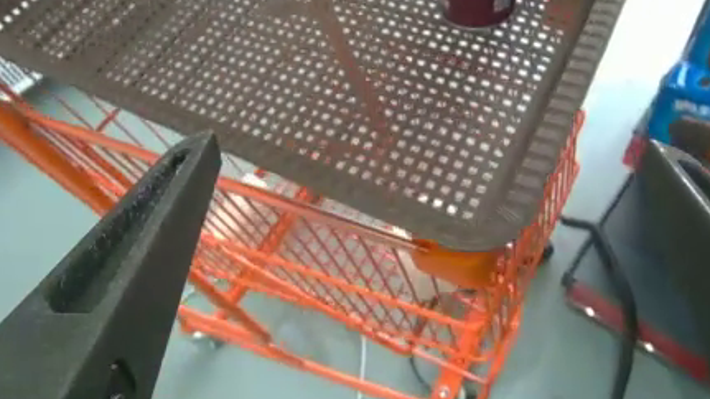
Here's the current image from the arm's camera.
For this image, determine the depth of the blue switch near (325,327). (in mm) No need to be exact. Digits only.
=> no blue switch in view
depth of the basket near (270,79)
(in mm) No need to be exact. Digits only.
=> 451
